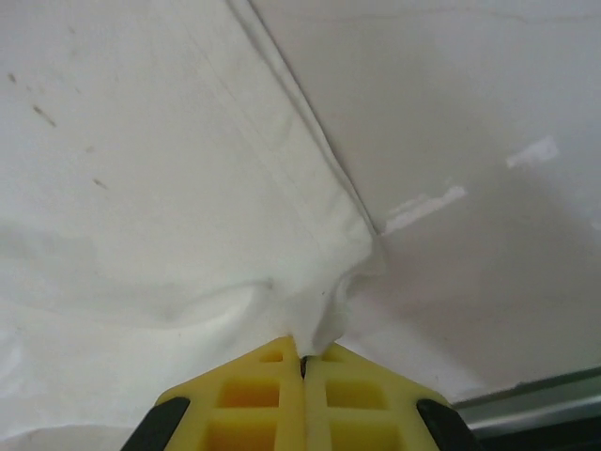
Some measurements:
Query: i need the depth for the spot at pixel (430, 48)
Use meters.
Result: 0.104
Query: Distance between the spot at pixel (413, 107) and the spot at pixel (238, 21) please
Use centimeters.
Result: 5.9
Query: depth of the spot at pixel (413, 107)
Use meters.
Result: 0.111
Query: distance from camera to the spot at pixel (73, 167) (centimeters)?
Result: 14.6
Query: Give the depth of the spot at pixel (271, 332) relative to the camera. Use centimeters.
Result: 16.0
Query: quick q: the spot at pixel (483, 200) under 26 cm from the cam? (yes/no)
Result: yes
